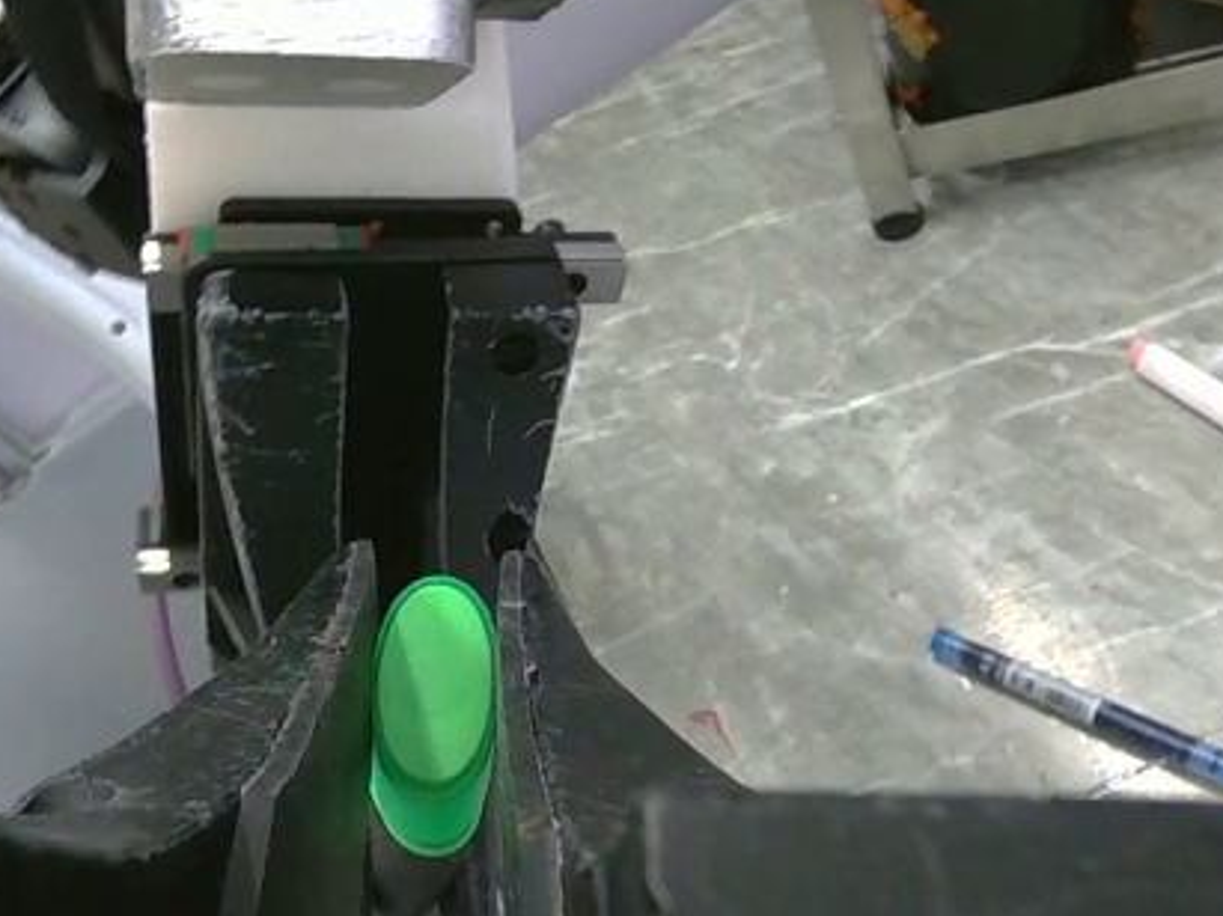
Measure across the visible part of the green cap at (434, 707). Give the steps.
Real size ≈ 3.3 cm
Endpoints: (430, 854), (438, 578)
Size in pixels = √((438 − 430)² + (854 − 578)²) = 276 px
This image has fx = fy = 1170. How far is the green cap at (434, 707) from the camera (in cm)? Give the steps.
Distance from the camera = focal length × real size / size in pixels = 1170 × 3.3 / 276 = 14.0 cm
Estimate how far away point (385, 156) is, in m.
0.185
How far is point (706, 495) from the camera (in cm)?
50.2
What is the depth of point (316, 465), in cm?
18.3
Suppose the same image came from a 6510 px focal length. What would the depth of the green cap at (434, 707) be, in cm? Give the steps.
Distance from the camera = focal length × real size / size in pixels = 6510 × 3.3 / 276 = 77.8 cm
